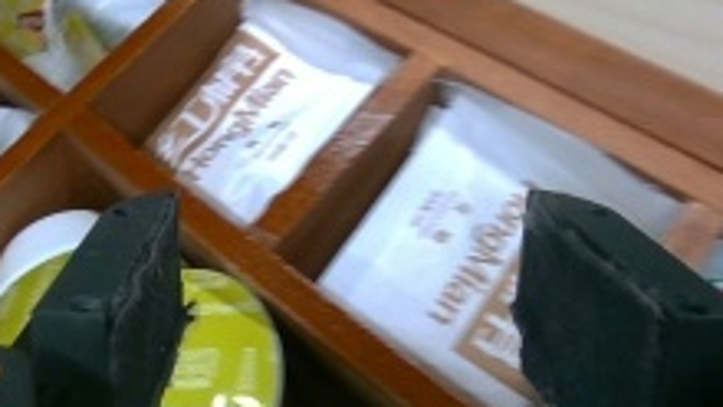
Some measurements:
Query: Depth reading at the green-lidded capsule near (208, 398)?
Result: I'd say 13.3 cm.
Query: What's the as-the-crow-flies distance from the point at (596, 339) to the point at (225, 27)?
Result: Looks like 14.1 cm.
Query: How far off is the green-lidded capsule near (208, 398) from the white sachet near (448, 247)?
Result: Best guess: 5.6 cm.
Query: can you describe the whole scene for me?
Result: a reddish-brown wooden organizer fills most of the view, with white packets printed in brown sitting in two of its compartments. round items with yellow-green tops are at the lower left, and a bit of pale surface shows at the upper right. two dark gripper fingers reach in from the bottom, and the image is a bit blurry.
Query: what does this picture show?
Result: a dark gripper is over a wooden tray with compartments holding white packets with brown print and some round yellow-green lidded items.
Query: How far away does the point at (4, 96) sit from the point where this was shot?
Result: 18.6 cm, roughly.
